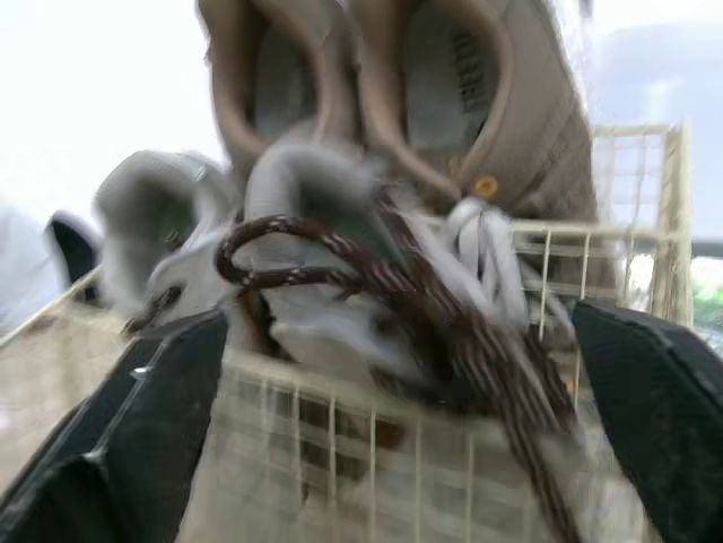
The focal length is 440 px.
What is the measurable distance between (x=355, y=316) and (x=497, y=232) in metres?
0.06

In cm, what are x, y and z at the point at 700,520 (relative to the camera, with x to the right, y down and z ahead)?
(4.8, 3.5, 6.2)

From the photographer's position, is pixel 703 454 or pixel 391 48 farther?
pixel 391 48

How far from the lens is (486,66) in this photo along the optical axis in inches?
6.53

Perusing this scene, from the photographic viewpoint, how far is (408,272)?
0.10 metres

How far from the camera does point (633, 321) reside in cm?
7.8

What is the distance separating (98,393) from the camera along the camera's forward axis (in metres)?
0.07

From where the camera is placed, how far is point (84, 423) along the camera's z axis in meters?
0.06

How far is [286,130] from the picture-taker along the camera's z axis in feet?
0.70

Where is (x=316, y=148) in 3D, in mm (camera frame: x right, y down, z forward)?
(-12, -35, 125)

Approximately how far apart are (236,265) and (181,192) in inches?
3.13

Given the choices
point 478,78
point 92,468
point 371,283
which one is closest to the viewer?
point 92,468

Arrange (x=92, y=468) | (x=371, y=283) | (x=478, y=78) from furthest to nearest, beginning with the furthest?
(x=478, y=78) > (x=371, y=283) > (x=92, y=468)

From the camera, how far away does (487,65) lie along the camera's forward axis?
6.50 inches

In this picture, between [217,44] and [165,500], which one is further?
[217,44]

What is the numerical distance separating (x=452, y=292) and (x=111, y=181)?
151 mm

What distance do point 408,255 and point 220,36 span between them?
0.541ft

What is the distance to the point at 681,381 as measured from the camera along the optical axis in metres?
0.06

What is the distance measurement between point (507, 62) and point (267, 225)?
0.350 ft

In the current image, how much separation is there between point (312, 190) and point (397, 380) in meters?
0.06

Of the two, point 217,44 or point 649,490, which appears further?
point 217,44

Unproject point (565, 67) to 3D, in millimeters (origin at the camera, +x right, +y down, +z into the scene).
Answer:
(72, -73, 154)

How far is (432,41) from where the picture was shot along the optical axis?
0.575ft
